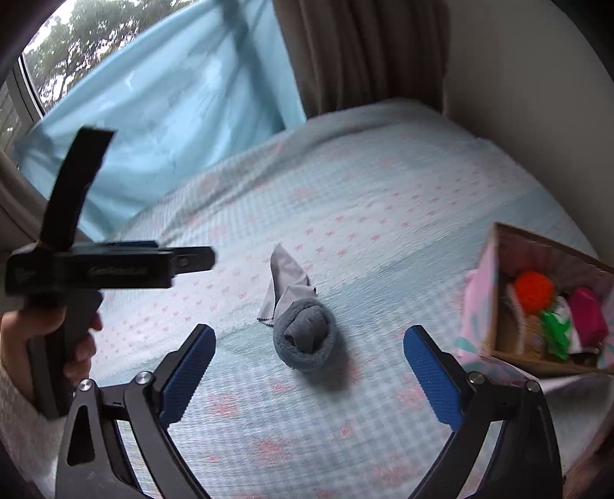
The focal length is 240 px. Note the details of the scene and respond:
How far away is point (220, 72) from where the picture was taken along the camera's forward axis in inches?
22.75

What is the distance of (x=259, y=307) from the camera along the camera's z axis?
1.149 ft

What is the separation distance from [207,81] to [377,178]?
0.679m

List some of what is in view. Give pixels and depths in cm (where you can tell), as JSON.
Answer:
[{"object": "orange pom-pom", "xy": [533, 290]}, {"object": "rolled blue-grey sock", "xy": [306, 338], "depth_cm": 25.2}, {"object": "pink cardboard box", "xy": [480, 307], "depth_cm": 21.1}, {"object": "light grey cloth", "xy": [286, 284], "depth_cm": 35.7}, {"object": "light blue curtain", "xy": [173, 115], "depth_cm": 62.9}]

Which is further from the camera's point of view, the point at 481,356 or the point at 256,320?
the point at 256,320

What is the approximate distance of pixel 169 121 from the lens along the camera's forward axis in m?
0.636

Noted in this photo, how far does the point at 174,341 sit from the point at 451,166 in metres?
0.650

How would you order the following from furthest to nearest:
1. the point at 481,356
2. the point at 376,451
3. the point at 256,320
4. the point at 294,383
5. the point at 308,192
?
the point at 308,192
the point at 256,320
the point at 294,383
the point at 376,451
the point at 481,356

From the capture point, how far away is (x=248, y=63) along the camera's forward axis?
58.5 cm

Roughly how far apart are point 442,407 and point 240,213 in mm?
475

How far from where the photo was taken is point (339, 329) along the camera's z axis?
308mm

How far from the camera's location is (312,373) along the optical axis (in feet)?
0.927

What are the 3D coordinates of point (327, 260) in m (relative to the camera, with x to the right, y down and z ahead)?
(0.034, 0.001, 0.370)

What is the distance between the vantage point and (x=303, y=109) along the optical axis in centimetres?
67.5

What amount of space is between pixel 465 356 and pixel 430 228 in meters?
0.215

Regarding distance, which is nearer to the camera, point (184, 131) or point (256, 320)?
point (256, 320)

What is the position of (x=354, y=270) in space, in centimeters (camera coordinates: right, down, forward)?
(7.3, 1.7, 34.8)

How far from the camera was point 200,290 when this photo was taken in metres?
0.385
